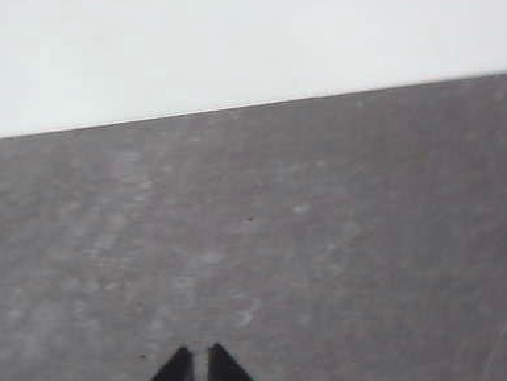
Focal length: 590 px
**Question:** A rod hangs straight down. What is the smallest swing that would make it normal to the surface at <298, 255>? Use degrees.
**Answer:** 0 degrees

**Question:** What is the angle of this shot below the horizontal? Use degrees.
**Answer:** 25 degrees

